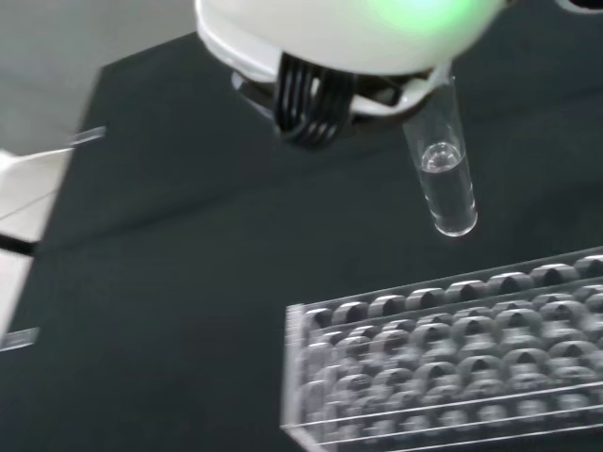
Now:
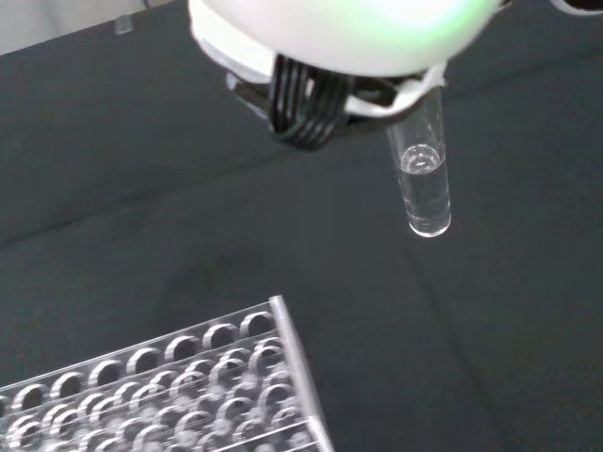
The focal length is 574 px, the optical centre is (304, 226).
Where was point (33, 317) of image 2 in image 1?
[381, 232]
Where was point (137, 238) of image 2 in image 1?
[479, 163]
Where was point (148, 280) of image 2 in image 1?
[498, 204]
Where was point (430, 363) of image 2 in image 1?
out of view
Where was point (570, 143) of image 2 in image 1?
out of view
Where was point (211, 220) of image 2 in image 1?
[564, 147]
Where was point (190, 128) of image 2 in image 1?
[525, 52]
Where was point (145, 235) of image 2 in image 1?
[488, 161]
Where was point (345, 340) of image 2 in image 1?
out of view
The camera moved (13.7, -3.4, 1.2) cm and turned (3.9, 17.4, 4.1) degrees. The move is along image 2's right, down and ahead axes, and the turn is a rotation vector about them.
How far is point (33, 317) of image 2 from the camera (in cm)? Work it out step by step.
Match in image 1: (381, 232)
Lens distortion: small
Without the rotation = (381, 232) rotated by (-3.9, -17.4, -4.1) degrees = (207, 272)
Shift in x = 207 - 33 = 174 px
Pixels from centre = 207 - 304 = -97 px
Depth = (focal length * move right - pixels from centre * move ahead) / shift = (574 * 13.7 - (-97) * 1.2) / 174 = (7863.8 - (-116.4)) / 174 = 7980.2 / 174 = 45.9 cm
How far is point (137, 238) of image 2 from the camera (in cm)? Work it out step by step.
Match in image 1: (479, 163)
Lens distortion: small
Without the rotation = (479, 163) rotated by (-3.9, -17.4, -4.1) degrees = (296, 199)
Shift in x = 296 - 137 = 159 px
Pixels from centre = 296 - 304 = -8 px
Depth = (focal length * move right - pixels from centre * move ahead) / shift = (574 * 13.7 - (-8) * 1.2) / 159 = (7863.8 - (-9.6)) / 159 = 7873.4 / 159 = 49.5 cm
